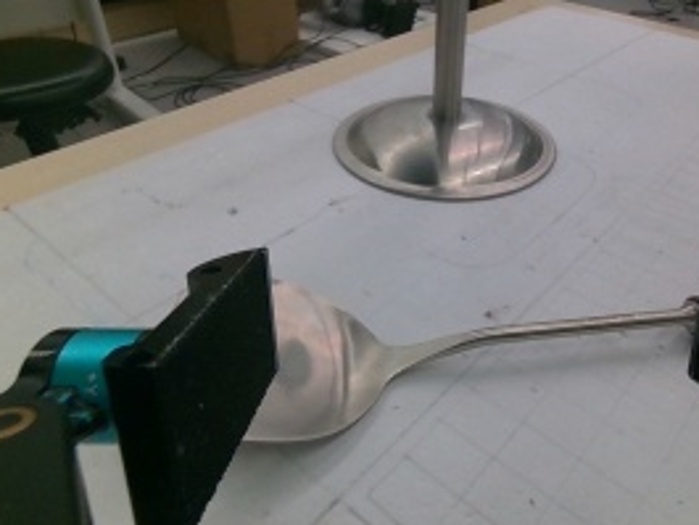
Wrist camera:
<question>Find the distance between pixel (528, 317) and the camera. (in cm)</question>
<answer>approximately 25.0 cm</answer>
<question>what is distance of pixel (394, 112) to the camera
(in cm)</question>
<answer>approximately 40.2 cm</answer>
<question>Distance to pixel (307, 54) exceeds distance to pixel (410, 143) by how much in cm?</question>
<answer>approximately 191.8 cm</answer>
